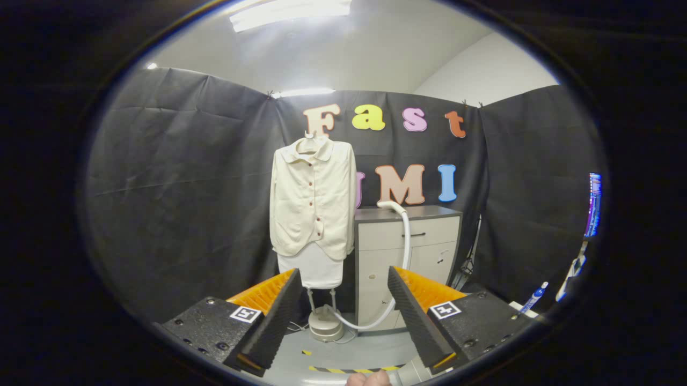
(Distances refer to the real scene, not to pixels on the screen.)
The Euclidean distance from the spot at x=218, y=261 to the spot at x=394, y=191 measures 119.2 centimetres.
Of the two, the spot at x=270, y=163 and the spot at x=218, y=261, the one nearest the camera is the spot at x=218, y=261.
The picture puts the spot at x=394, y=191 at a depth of 118.0 centimetres.
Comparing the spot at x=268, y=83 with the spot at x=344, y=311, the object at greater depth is the spot at x=268, y=83.
